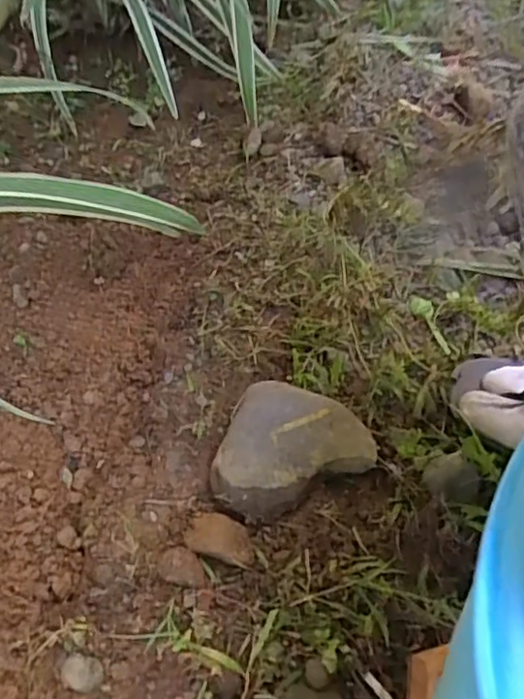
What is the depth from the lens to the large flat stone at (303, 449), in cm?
53.7
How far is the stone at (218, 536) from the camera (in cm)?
48.7
